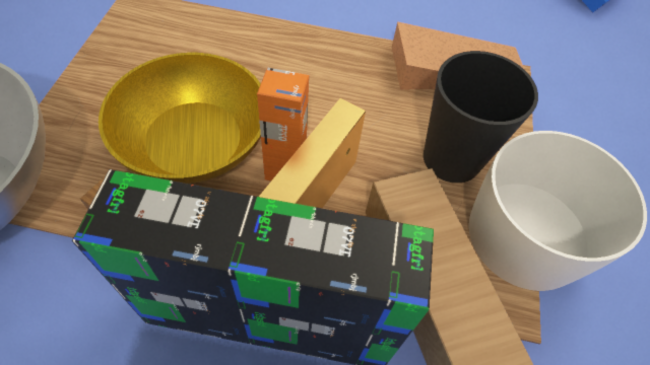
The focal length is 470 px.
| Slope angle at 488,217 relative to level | 86 degrees |
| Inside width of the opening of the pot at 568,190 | 10.9 cm |
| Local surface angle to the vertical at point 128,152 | 38 degrees |
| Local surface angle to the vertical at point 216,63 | 15 degrees |
